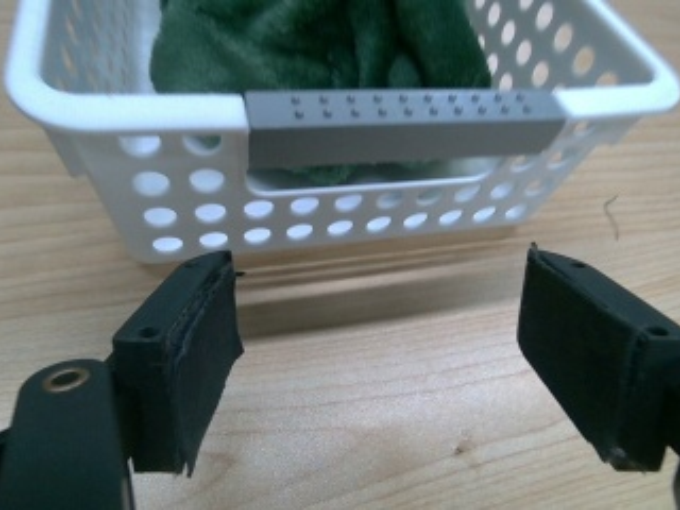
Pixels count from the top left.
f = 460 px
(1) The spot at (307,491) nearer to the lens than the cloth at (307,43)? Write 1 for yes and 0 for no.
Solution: 1
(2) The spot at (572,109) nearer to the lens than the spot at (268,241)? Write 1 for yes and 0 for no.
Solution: 1
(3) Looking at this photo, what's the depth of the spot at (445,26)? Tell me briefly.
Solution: I'd estimate 156 mm.
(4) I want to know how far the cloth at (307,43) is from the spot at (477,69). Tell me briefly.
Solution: About 61 mm apart.
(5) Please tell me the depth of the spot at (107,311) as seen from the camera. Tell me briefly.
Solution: I'd estimate 148 mm.
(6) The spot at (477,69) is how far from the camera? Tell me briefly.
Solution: 165 mm or so.
